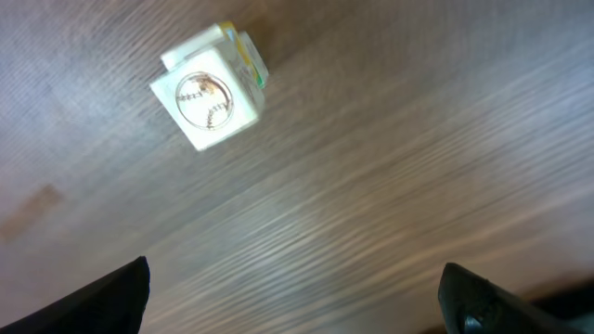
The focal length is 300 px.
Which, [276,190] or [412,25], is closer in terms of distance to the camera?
[412,25]

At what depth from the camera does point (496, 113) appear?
8.03 inches

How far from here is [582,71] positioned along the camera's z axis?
19.1 centimetres

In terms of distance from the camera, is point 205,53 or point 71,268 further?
point 71,268

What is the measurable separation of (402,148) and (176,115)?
0.528ft

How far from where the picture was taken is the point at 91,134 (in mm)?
213

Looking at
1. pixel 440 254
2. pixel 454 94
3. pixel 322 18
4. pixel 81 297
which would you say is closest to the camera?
pixel 81 297

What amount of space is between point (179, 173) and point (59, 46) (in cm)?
10.7

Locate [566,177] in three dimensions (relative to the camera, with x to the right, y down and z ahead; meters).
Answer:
(0.208, 0.009, 0.228)

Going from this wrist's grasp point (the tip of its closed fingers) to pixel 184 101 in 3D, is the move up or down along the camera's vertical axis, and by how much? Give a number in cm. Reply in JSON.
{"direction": "up", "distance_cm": 5.8}

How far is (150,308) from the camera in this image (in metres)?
0.302

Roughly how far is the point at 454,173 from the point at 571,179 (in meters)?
0.092

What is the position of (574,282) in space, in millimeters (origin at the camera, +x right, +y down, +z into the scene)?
(264, 110, 282)

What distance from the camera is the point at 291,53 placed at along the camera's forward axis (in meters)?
0.186

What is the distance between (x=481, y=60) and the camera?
187 mm

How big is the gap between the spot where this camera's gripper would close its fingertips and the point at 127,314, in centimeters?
4.8

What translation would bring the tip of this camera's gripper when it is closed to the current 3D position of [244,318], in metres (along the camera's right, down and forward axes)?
(-0.051, 0.122, 0.213)

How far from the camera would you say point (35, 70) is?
0.628 feet

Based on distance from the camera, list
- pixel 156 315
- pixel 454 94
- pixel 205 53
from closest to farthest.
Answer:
pixel 205 53, pixel 454 94, pixel 156 315

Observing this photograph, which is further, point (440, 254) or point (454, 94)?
point (440, 254)

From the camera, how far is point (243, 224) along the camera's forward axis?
0.250 metres

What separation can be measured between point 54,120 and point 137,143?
5.7 cm

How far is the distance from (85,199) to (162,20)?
0.511 ft

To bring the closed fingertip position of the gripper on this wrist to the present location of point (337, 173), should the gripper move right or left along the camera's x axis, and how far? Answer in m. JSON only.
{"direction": "right", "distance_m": 0.033}

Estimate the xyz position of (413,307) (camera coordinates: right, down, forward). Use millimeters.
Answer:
(119, 141, 299)

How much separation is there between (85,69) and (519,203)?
0.331 m

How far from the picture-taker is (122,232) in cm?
25.5
